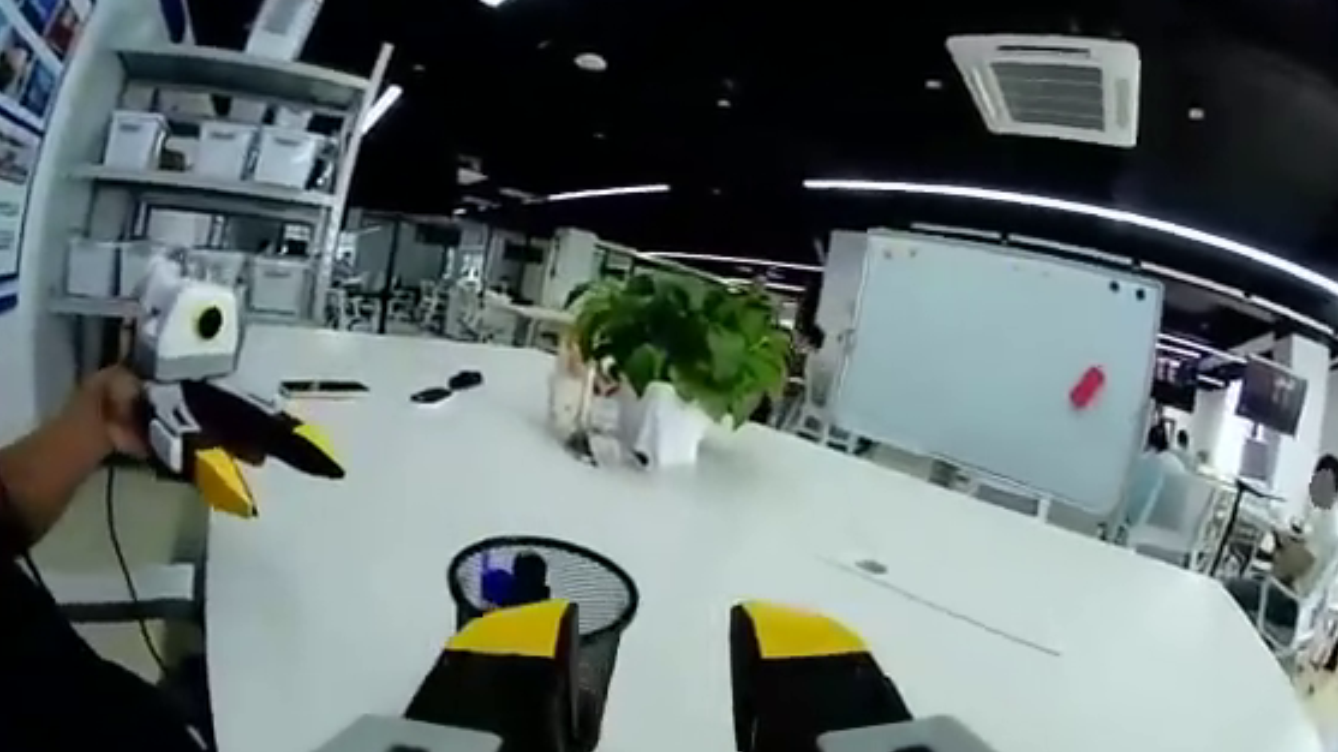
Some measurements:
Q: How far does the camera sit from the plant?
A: 715 mm.
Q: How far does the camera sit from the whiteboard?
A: 1124 mm.
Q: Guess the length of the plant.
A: 357 mm.
